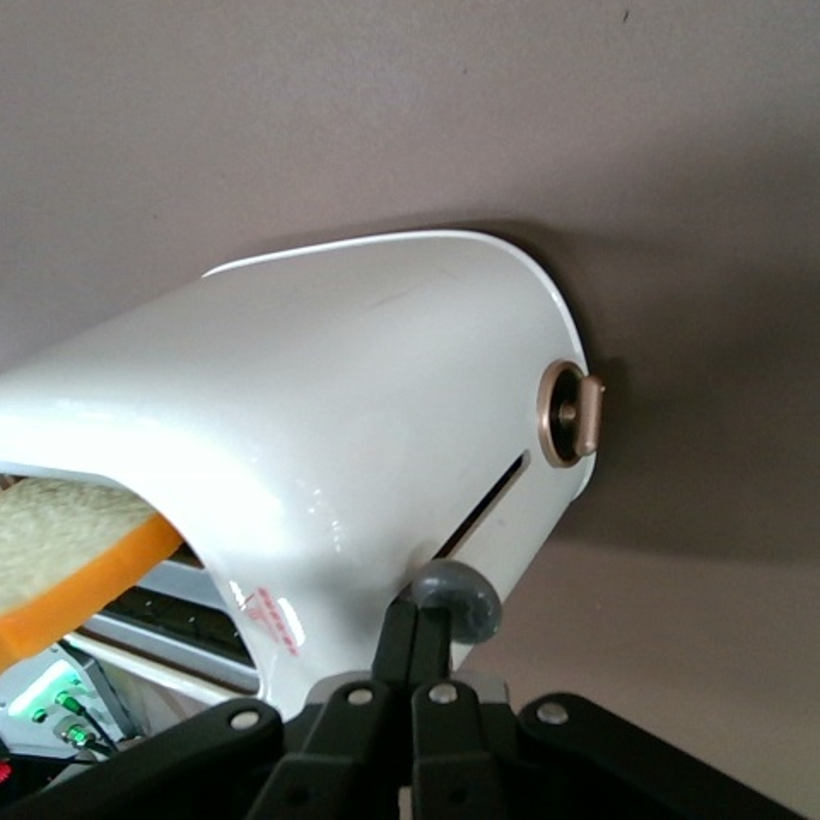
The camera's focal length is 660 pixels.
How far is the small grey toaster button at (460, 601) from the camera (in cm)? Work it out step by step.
True span ≈ 2.3 cm
Edges: (423, 566), (495, 635)
Apparent span = √((495 − 423)² + (635 − 566)²) = 100 px
Distance from the camera = focal length × true span ÷ apparent span = 660 × 2.3 ÷ 100 = 15.2 cm
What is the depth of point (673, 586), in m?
0.316
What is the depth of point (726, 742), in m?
0.348
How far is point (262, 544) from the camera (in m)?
0.161
